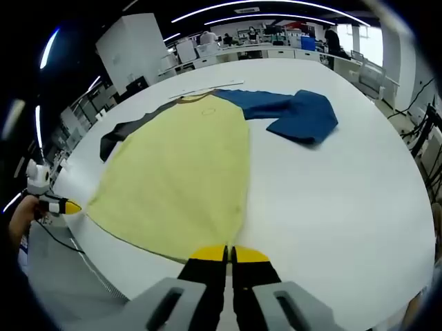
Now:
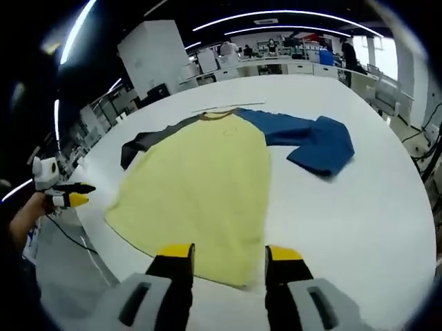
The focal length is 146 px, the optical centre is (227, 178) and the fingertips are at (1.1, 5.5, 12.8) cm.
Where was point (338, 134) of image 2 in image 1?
[320, 105]
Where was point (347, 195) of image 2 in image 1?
[334, 162]
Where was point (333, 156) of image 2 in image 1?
[315, 125]
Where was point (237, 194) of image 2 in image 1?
[217, 168]
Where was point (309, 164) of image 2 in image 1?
[290, 133]
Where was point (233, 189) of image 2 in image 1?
[212, 164]
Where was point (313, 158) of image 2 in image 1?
[294, 128]
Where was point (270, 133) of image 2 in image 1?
[248, 108]
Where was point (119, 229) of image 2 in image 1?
[101, 222]
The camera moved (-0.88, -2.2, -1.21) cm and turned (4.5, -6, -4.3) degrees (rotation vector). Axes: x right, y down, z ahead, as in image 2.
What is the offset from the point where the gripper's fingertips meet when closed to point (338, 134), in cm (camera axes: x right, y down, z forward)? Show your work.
In image 1: (320, 105)
Lens distortion: too large to triangulate
Estimated depth ≈ 20.4 cm
Right of the camera ≈ 20.7 cm
Down from the camera ≈ -8.2 cm
Offset = (right, down, depth) − fingertips = (20.7, -8.2, 20.4) − (1.1, 5.5, 12.8) = (19.6, -13.7, 7.6) cm
Between the fingers? no
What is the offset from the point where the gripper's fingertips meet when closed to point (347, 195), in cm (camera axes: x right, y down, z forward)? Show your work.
In image 1: (334, 162)
Lens distortion: too large to triangulate
Estimated depth ≈ 15.6 cm
Right of the camera ≈ 17.3 cm
Down from the camera ≈ 2.5 cm
Offset = (right, down, depth) − fingertips = (17.3, 2.5, 15.6) − (1.1, 5.5, 12.8) = (16.2, -3.0, 2.8) cm
Between the fingers? no
